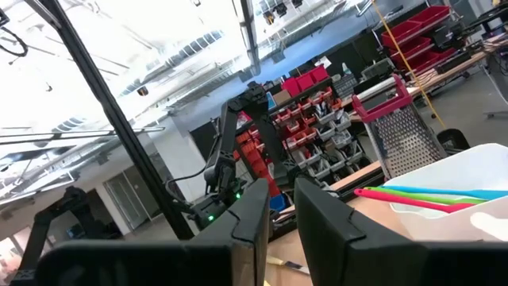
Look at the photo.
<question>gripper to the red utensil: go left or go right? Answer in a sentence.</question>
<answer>To bring the tool in line with the red utensil, nudge it right.</answer>
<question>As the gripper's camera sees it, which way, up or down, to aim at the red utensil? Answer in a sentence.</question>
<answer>In the gripper's camera frame, the direction toward the red utensil is down.</answer>
